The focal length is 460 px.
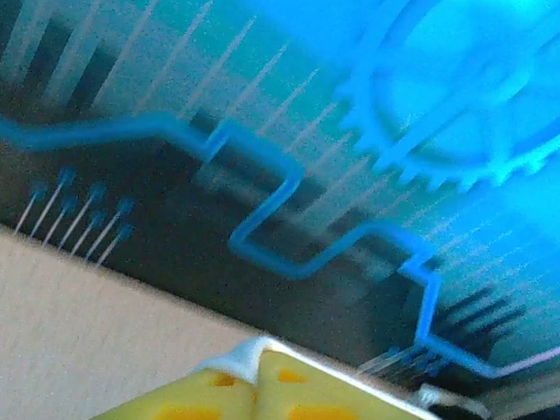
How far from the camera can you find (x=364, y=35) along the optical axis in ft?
1.321

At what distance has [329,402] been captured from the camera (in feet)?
0.235

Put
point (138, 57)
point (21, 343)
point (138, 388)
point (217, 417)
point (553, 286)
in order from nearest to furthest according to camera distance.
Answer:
point (217, 417) < point (138, 57) < point (21, 343) < point (138, 388) < point (553, 286)

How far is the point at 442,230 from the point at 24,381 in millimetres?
510

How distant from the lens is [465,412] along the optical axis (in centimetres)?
82.2

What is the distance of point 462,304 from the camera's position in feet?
2.279

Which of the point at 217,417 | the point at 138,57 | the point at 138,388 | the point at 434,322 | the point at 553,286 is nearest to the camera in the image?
the point at 217,417

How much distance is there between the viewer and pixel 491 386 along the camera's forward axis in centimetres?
88.5

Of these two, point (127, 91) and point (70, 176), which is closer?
point (127, 91)

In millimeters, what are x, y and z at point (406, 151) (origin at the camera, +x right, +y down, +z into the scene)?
(132, -61, 493)

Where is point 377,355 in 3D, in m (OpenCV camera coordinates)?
(0.166, 0.249, 0.795)

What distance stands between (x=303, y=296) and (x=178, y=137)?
31.7 centimetres

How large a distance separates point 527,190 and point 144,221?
17.64 inches

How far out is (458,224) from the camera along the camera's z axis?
0.575 meters

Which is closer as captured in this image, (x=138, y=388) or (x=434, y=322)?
(x=138, y=388)

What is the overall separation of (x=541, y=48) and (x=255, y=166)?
287mm

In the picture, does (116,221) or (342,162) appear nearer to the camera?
(342,162)

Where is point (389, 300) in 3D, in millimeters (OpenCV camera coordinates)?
(160, 132, 684)

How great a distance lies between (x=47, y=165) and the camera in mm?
488

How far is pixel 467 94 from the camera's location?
1.469ft

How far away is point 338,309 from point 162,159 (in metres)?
0.361

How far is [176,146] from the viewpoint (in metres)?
0.478

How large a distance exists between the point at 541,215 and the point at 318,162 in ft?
0.934
